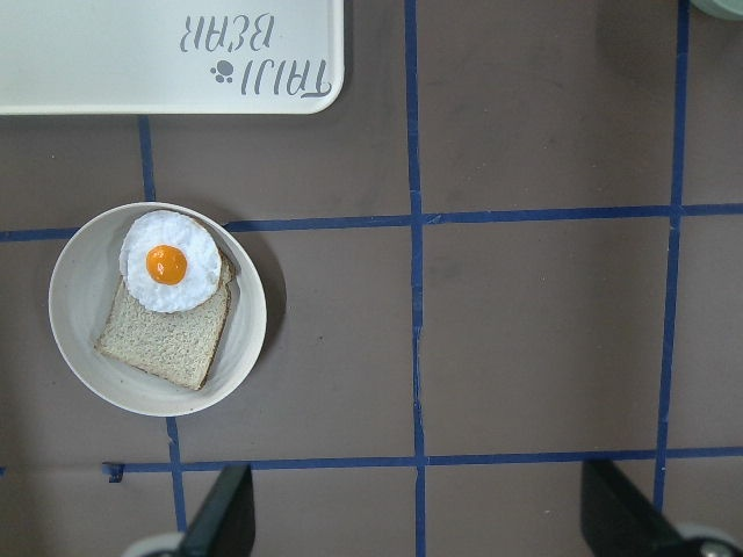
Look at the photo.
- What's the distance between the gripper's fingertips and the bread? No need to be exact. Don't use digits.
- Four hundred one millimetres
